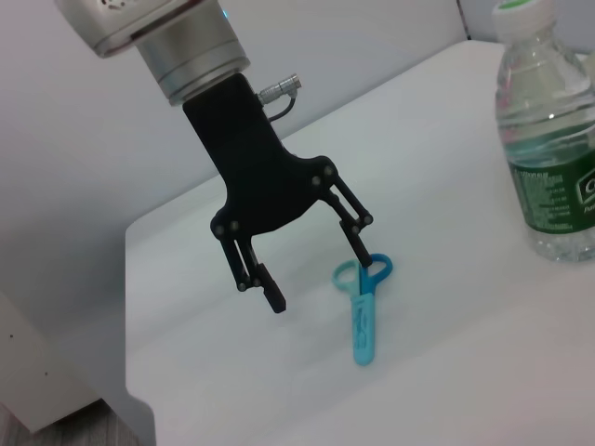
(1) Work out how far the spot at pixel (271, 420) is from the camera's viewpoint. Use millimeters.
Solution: The spot at pixel (271, 420) is at a depth of 391 millimeters.
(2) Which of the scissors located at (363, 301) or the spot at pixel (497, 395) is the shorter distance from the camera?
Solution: Between the spot at pixel (497, 395) and the scissors located at (363, 301), the nearer to the camera turns out to be the spot at pixel (497, 395).
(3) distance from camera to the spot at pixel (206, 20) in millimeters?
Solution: From the viewpoint of this photo, the spot at pixel (206, 20) is 346 millimeters away.
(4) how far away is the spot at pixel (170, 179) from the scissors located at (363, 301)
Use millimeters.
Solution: The estimated distance from the spot at pixel (170, 179) to the scissors located at (363, 301) is 491 millimeters.
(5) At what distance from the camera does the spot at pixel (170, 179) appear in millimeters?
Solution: Along the camera's viewing axis, the spot at pixel (170, 179) is 845 millimeters out.
